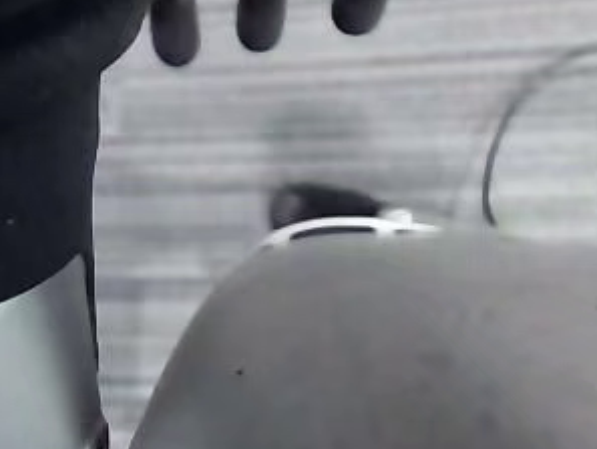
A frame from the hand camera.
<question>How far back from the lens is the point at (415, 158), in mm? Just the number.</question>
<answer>603</answer>
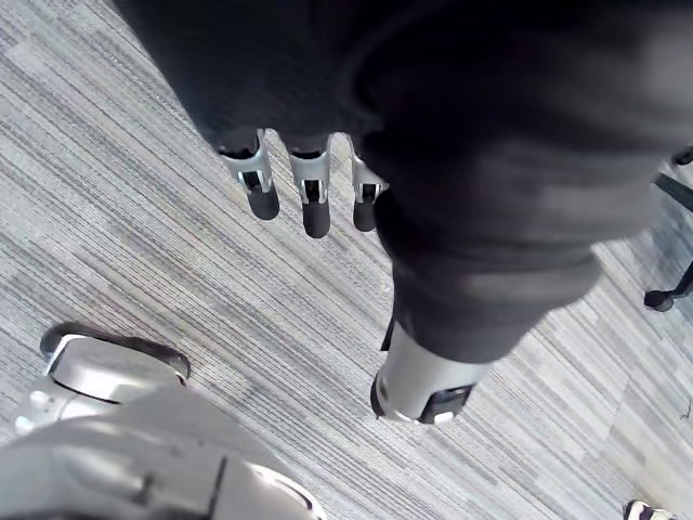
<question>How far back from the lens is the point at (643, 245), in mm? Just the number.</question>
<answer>861</answer>
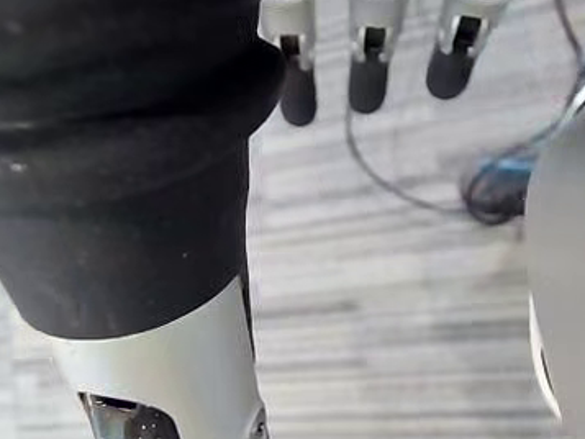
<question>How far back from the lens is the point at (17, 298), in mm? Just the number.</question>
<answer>72</answer>
